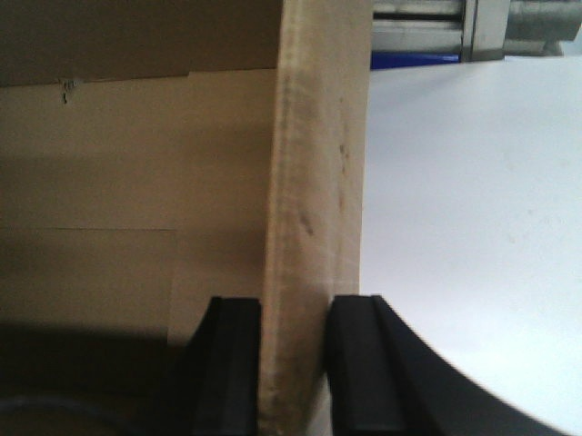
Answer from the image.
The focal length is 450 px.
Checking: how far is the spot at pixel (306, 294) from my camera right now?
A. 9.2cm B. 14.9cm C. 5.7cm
A. 9.2cm
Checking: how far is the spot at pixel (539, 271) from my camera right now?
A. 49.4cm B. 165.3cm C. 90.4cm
A. 49.4cm
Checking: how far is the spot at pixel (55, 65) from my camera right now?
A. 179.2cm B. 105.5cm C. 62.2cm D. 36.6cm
D. 36.6cm
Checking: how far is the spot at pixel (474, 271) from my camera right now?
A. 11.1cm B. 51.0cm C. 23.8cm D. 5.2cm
B. 51.0cm
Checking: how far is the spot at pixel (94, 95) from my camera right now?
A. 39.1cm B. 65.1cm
A. 39.1cm
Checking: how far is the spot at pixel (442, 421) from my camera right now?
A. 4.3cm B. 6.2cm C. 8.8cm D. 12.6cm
B. 6.2cm
